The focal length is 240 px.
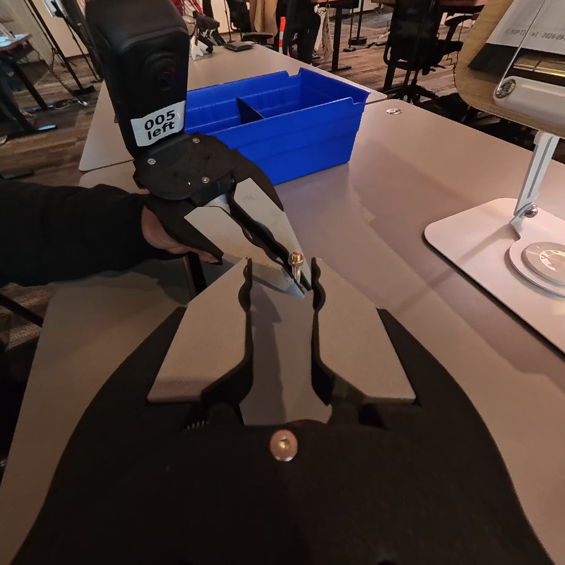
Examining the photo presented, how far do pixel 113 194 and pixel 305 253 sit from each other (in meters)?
0.234

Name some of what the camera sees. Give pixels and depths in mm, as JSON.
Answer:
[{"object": "bolt", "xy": [296, 269], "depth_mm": 162}, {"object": "blue divided bin", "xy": [290, 146], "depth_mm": 353}, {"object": "dark sleeve", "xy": [76, 229], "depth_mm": 263}]

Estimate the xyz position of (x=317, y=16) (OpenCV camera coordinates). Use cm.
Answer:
(48.6, -371.4, 330.4)

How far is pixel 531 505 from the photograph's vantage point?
0.490ft

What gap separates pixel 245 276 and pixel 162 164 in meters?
0.129

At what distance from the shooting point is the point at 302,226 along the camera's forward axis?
1.084 feet

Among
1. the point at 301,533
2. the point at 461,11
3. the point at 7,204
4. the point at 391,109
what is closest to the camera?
the point at 301,533

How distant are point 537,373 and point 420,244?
0.162 m

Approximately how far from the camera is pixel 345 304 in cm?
9.6

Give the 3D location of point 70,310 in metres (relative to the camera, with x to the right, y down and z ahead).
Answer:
(-0.240, 0.032, 0.269)

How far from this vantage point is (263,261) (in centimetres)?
16.7

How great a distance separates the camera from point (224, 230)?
0.172 m

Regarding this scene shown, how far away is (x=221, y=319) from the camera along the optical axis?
0.088m

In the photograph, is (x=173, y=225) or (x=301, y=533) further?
(x=173, y=225)

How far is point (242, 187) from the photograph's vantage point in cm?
18.7

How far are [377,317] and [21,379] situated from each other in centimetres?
56.3

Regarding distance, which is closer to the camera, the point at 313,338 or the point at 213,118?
the point at 313,338

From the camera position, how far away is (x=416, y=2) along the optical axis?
1.880 meters
